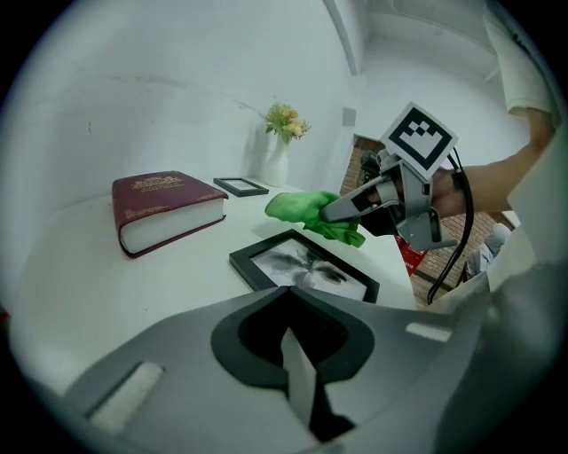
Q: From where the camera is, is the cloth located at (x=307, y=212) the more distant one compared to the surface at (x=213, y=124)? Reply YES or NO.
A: NO
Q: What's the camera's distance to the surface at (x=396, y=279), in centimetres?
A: 17.6 centimetres
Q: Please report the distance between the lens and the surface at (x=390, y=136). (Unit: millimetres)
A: 99 millimetres
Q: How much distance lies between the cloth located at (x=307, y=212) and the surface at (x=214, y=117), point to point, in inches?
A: 16.6 inches
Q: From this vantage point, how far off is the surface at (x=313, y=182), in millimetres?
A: 1239 millimetres
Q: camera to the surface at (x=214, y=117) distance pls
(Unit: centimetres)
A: 31.5 centimetres
